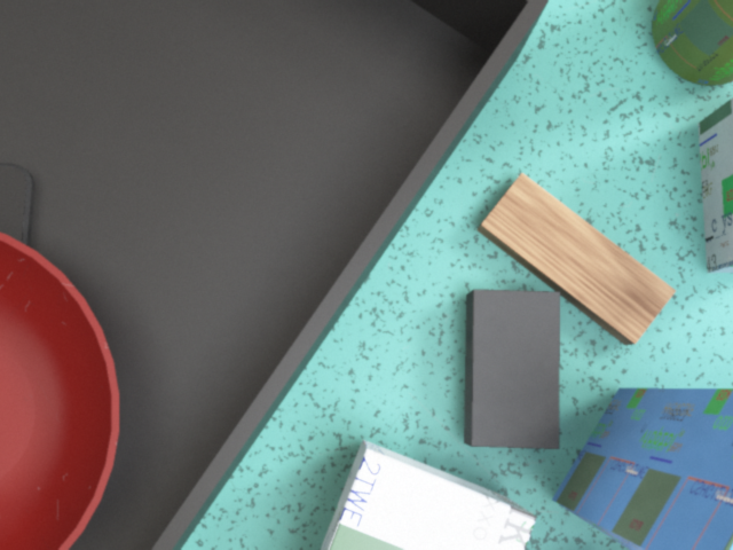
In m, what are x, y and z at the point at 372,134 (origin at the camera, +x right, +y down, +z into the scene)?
(0.003, -0.065, 0.477)

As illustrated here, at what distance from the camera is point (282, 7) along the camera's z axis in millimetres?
482

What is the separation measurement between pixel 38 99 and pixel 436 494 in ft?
0.842

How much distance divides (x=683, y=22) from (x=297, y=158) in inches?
6.99

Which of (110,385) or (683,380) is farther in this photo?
(683,380)

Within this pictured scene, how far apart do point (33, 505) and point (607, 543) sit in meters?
0.252

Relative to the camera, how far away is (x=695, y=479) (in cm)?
31.9

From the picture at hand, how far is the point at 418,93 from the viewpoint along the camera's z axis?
48.0 centimetres

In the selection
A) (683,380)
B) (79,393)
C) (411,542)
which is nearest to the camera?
(411,542)

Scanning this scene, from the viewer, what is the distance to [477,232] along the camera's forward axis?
18.76 inches

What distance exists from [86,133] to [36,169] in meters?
0.028

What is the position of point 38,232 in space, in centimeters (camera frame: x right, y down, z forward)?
(-15.0, -2.0, 46.8)

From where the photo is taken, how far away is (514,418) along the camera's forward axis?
442 millimetres

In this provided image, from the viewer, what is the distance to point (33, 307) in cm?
44.5

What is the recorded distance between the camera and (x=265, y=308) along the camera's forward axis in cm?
46.7

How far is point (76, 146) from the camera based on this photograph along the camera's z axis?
0.473m

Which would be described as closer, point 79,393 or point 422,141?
point 79,393

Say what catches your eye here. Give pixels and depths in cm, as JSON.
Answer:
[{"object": "block", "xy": [512, 369], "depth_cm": 44.4}]
